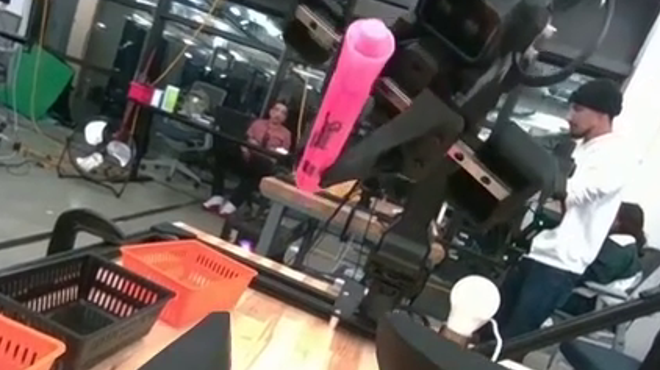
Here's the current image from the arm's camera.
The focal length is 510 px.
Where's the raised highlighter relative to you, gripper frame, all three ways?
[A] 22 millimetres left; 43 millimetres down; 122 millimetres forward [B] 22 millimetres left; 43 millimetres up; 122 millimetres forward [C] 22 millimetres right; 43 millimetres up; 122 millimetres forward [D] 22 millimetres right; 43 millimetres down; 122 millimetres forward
C
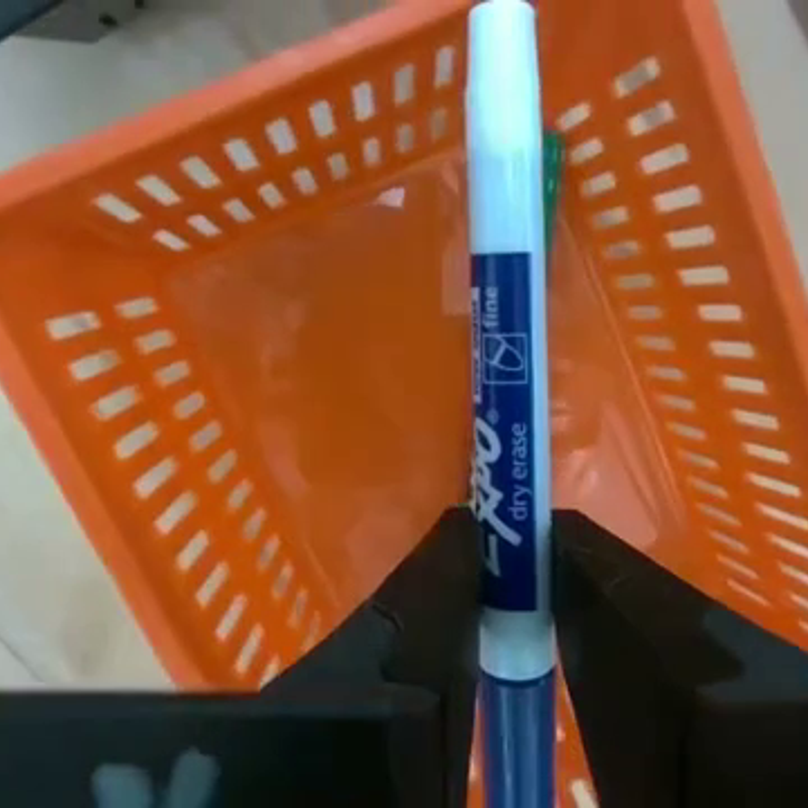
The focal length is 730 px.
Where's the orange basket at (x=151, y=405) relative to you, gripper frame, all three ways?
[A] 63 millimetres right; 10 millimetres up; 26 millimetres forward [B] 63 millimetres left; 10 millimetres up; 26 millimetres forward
B
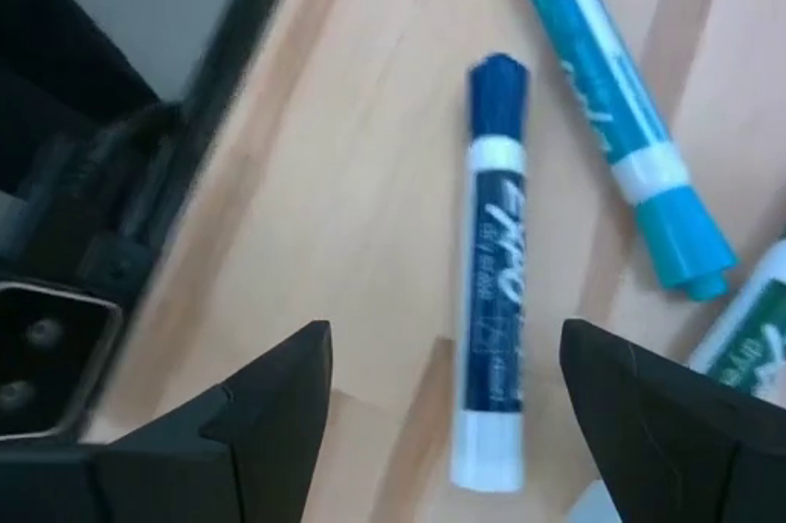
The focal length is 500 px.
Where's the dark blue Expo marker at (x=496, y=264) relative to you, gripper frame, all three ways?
15 millimetres right; 7 millimetres up; 25 millimetres forward
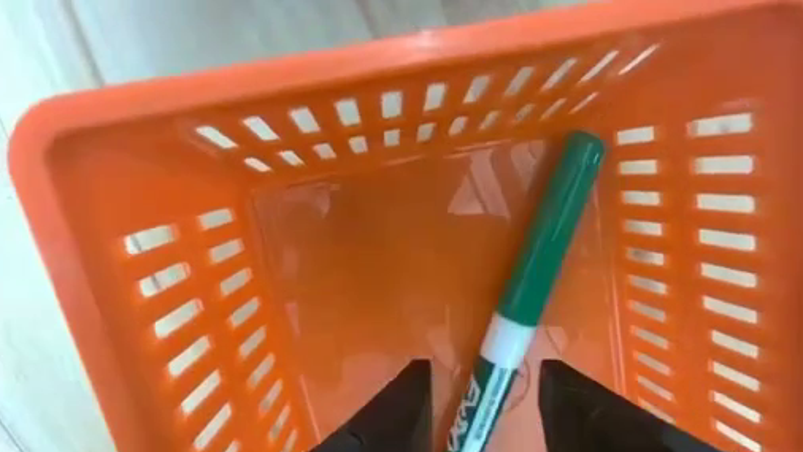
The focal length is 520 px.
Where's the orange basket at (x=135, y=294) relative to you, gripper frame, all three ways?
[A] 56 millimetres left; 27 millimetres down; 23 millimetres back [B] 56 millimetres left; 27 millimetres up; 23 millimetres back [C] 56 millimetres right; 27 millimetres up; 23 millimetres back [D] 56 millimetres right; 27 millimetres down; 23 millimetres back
B
